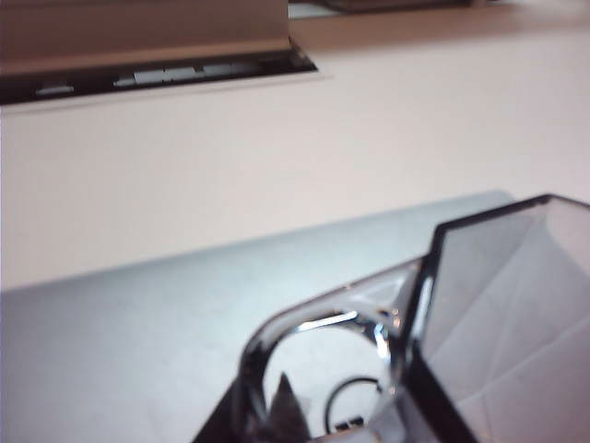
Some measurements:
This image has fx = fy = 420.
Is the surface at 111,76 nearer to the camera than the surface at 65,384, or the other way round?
the surface at 65,384
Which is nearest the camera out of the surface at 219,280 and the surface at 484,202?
the surface at 219,280
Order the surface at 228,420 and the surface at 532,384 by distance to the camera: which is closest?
the surface at 228,420
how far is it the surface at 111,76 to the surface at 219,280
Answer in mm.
roughly 289 mm
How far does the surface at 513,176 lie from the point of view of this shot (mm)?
roughly 336 mm
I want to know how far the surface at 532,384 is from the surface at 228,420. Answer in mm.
roughly 171 mm
